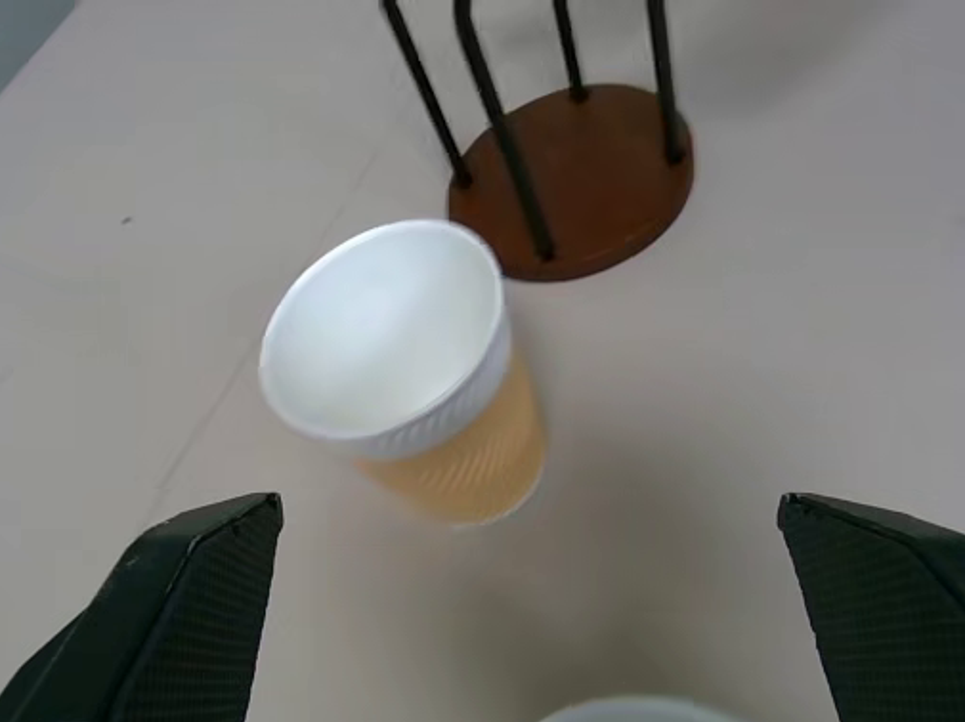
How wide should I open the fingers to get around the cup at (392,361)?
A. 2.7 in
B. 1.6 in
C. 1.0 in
A

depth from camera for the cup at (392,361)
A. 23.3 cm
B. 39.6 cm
A

